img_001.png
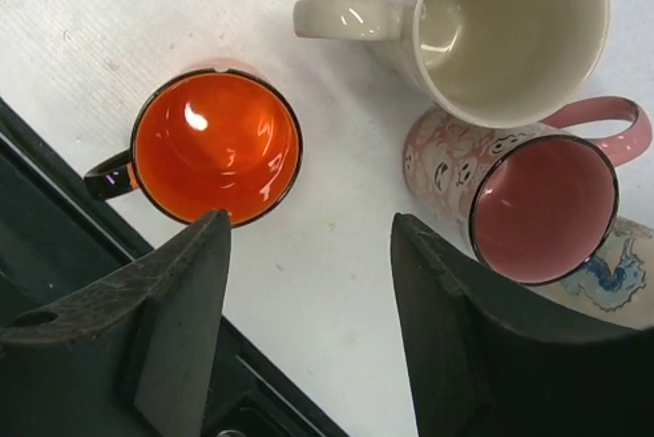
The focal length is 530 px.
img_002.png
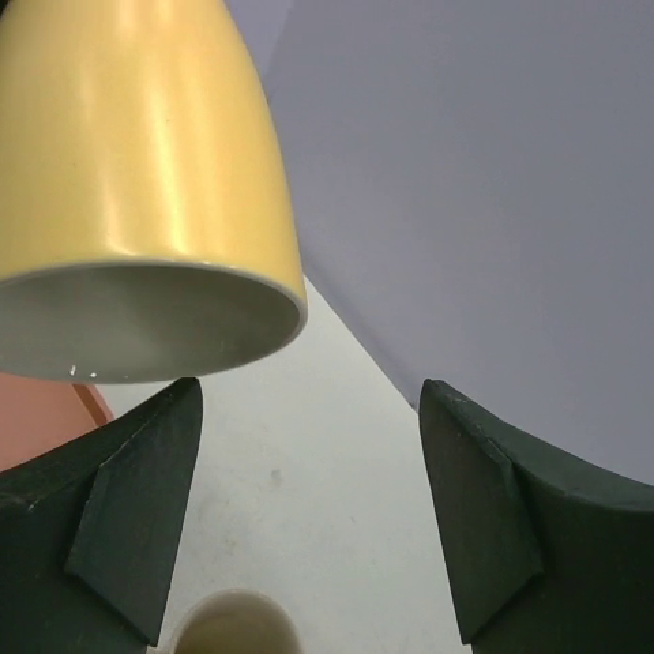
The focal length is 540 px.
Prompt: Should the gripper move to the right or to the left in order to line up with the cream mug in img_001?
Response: right

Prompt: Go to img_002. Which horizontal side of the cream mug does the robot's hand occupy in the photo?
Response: right

